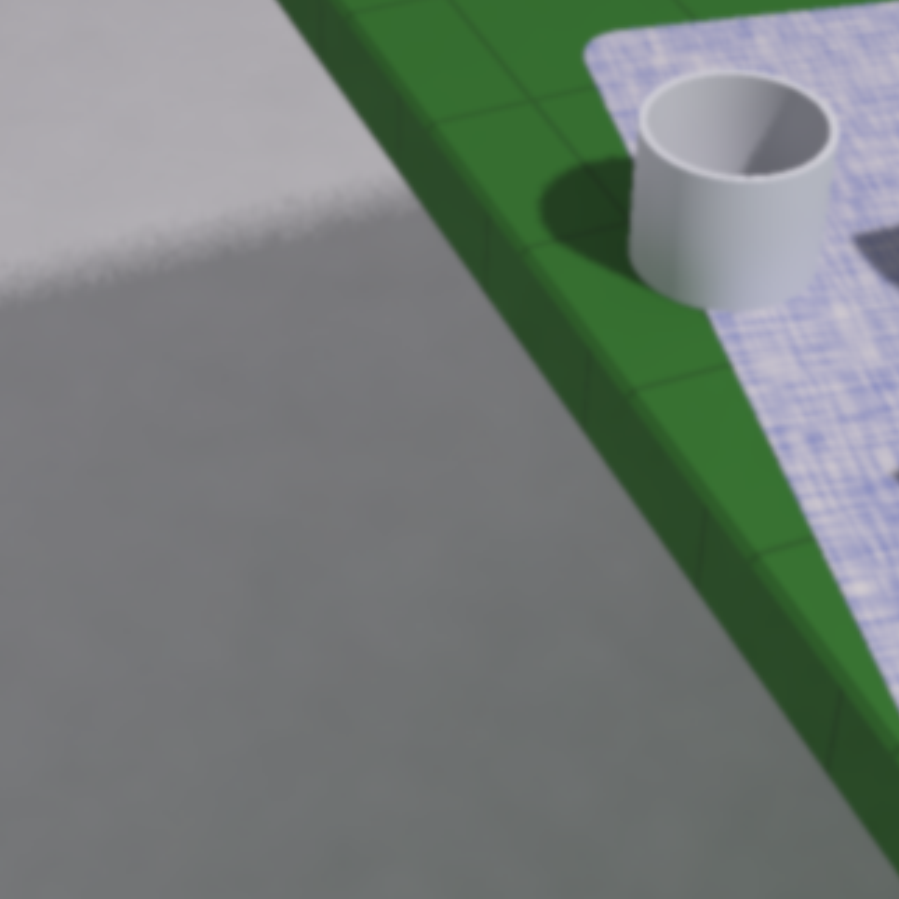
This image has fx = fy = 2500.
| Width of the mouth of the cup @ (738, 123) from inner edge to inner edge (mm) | 42 |
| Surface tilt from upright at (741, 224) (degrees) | 0 |
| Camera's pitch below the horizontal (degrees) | 41 |
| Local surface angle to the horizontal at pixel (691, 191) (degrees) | 90 |
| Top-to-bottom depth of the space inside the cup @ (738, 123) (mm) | 35 |
